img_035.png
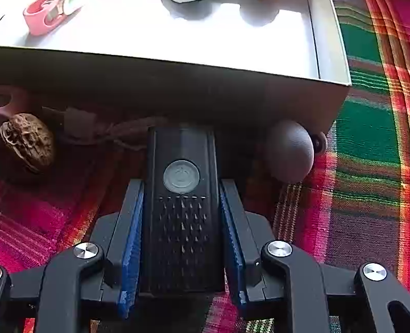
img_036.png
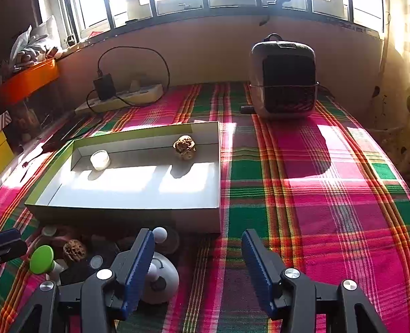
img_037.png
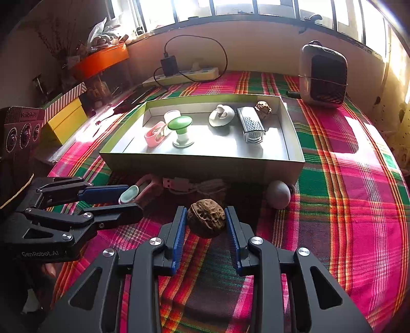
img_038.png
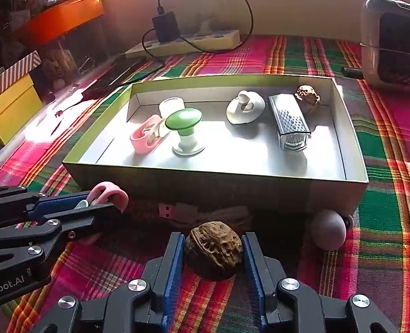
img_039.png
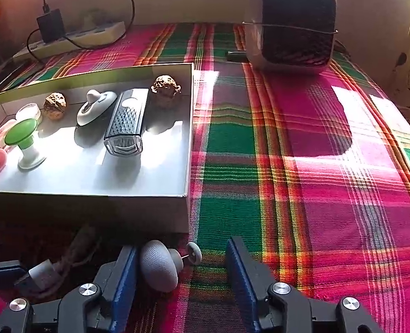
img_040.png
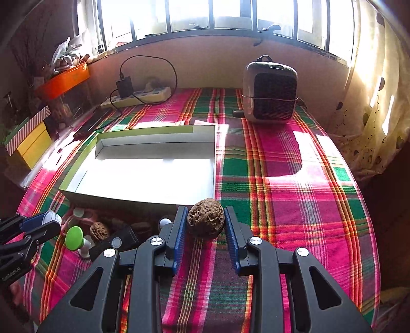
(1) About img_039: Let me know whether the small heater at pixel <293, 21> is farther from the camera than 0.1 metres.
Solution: Yes
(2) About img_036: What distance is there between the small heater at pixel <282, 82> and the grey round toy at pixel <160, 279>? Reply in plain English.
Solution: The straight-line distance between the small heater at pixel <282, 82> and the grey round toy at pixel <160, 279> is 0.308 metres.
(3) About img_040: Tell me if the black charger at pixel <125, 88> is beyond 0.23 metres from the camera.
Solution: Yes
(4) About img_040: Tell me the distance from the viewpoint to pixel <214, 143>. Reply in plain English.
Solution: Looking through the camera, pixel <214, 143> is about 0.268 metres away.
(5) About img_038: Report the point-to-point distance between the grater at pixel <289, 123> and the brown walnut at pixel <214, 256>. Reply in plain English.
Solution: Measured in 3D, the distance from the grater at pixel <289, 123> to the brown walnut at pixel <214, 256> is 0.132 metres.
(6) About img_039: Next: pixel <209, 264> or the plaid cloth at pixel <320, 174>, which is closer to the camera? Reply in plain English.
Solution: Pixel <209, 264> and the plaid cloth at pixel <320, 174> differ in depth, and the closer of them is pixel <209, 264>.
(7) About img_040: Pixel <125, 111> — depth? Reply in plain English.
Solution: The picture puts pixel <125, 111> at a depth of 0.420 metres.
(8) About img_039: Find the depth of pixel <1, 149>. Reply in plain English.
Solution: Looking through the camera, pixel <1, 149> is about 0.161 metres away.
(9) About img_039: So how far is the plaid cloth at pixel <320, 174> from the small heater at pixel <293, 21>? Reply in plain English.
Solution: Taking depth into account, the plaid cloth at pixel <320, 174> and the small heater at pixel <293, 21> are 0.177 metres apart.
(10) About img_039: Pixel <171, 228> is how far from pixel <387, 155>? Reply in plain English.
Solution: A straight line from pixel <387, 155> to pixel <171, 228> would be 0.209 metres long.
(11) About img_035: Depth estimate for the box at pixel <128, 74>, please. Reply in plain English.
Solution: The depth at the box at pixel <128, 74> is 0.131 metres.
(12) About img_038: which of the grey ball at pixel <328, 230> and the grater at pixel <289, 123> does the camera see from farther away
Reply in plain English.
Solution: For the grey ball at pixel <328, 230> versus the grater at pixel <289, 123>, the deeper object is the grater.
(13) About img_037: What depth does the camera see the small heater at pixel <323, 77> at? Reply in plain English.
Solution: The distance from the camera to the small heater at pixel <323, 77> comes out to 0.193 metres.
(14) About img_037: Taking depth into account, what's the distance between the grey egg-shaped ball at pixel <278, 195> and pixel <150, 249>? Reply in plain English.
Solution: The straight-line distance between the grey egg-shaped ball at pixel <278, 195> and pixel <150, 249> is 0.105 metres.
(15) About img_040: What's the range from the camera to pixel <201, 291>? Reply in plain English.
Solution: The depth at pixel <201, 291> is 0.122 metres.
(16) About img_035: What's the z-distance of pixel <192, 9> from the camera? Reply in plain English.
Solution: From the look of it, pixel <192, 9> is 0.196 metres from the camera.
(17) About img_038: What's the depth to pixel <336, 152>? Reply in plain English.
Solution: The z-distance from the camera to pixel <336, 152> is 0.184 metres.
